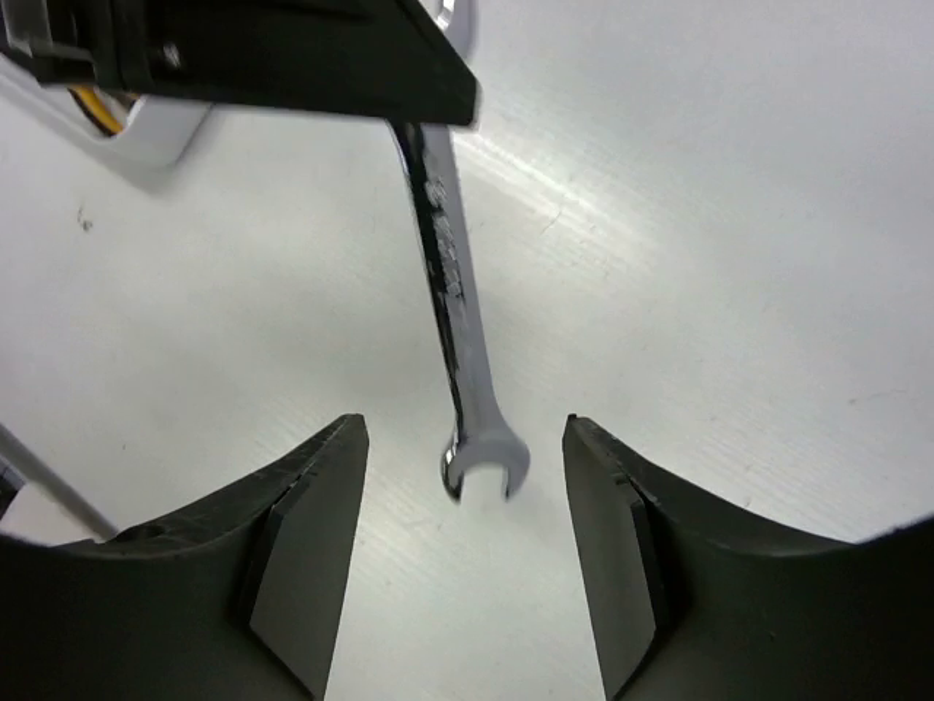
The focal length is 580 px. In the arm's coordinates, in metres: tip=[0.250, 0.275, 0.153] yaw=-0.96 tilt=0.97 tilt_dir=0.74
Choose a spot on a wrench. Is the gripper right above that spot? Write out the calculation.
Wrench: at (453, 266)
Going straight down, the gripper lands at: (522, 417)
Error right in the picture ≈ -0.007 m
Error up in the picture ≈ 0.049 m
Picture right, in the arm's axes = (cos(yaw), sin(yaw)) = (cos(-0.96), sin(-0.96)) = (0.574, -0.819)
Picture up, in the arm's axes = (-sin(yaw), cos(yaw)) = (0.819, 0.574)
Move = error right × picture right + error up × picture up = -0.007 × (0.574, -0.819) + 0.049 × (0.819, 0.574) = (0.036, 0.034) m
New position = tip + move = (0.250, 0.275) + (0.036, 0.034) = (0.286, 0.309) m
Distance to move = √(0.036² + 0.034²) = 0.050 m
Lined up (within 0.02 m)? 0.050 ≥ 0.02, so no
